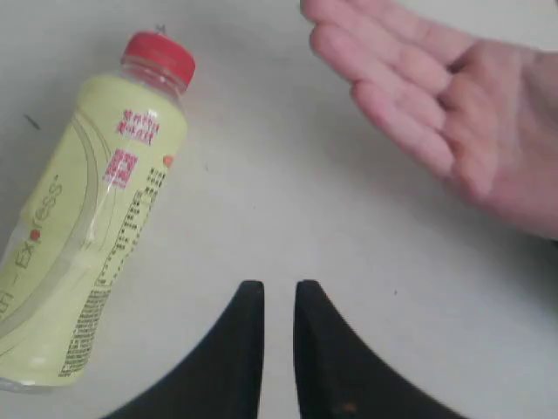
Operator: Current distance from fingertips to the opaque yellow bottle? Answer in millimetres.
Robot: 135mm.
